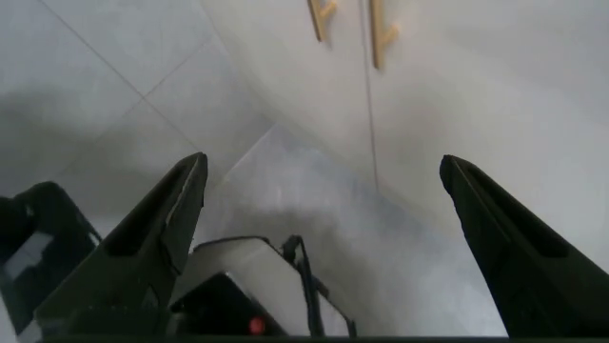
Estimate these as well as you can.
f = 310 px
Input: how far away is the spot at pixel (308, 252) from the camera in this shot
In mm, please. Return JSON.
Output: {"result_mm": 861}
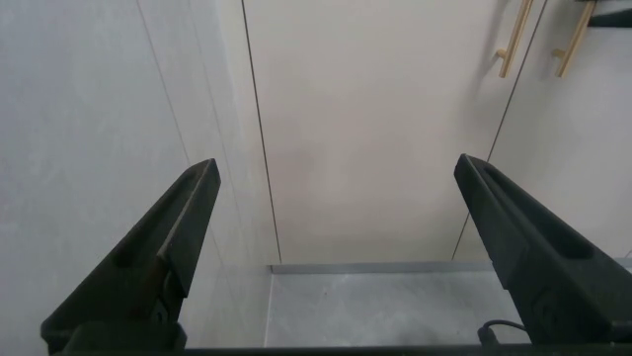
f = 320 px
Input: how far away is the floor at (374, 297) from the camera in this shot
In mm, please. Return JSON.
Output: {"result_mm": 836}
